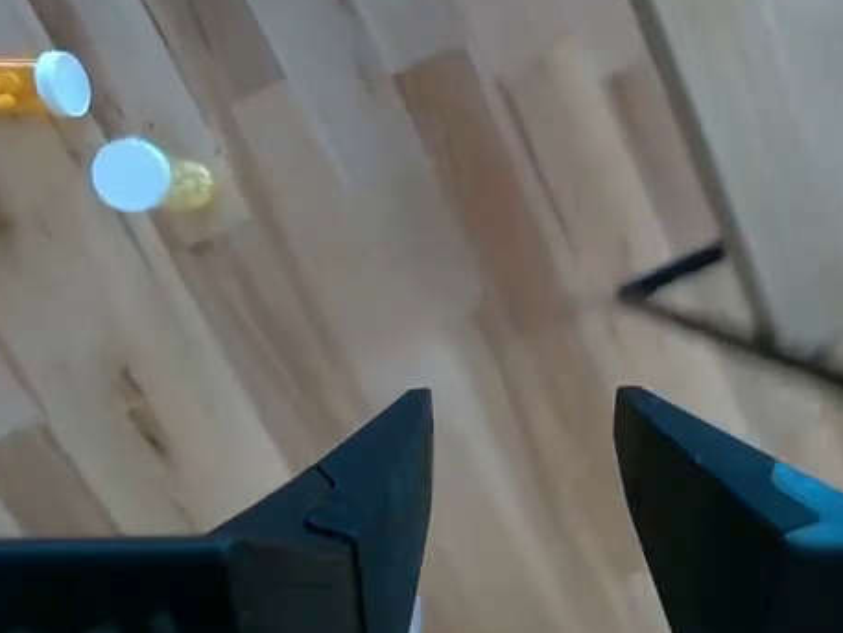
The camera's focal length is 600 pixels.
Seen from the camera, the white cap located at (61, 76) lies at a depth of 25.2 cm.
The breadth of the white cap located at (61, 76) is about 2.2 cm.
